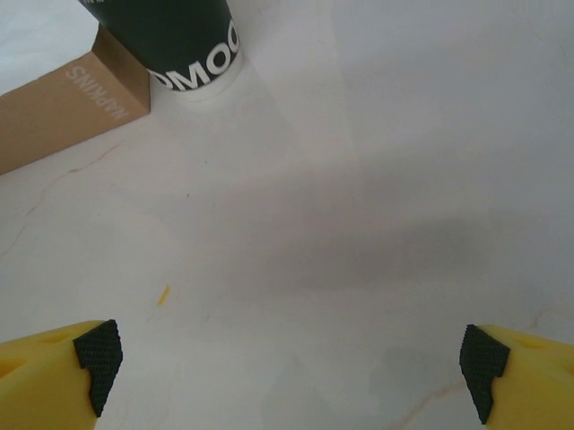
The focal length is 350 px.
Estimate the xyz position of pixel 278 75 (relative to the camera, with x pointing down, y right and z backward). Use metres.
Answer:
(-0.095, -0.005, -0.239)

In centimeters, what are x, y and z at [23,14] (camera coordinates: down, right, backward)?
(-16.3, -21.3, -28.5)

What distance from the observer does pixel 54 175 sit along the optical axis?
0.864ft

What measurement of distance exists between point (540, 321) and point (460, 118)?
4.19 inches

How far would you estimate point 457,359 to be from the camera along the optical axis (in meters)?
0.144

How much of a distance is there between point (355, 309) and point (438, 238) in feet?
0.169

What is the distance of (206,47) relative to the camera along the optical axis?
0.710 feet

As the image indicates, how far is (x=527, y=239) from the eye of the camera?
15.5 cm

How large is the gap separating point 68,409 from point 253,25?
27.1cm

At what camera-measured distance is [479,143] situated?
180 mm

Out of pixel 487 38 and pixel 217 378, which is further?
pixel 487 38

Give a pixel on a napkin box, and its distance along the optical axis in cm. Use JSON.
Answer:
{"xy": [72, 108], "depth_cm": 24.3}

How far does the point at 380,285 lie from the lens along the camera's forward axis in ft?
0.542

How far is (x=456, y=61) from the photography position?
204 mm

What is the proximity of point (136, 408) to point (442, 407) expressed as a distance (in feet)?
0.467

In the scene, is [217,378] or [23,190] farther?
[23,190]

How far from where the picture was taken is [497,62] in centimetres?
19.6

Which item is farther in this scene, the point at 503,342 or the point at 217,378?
the point at 217,378
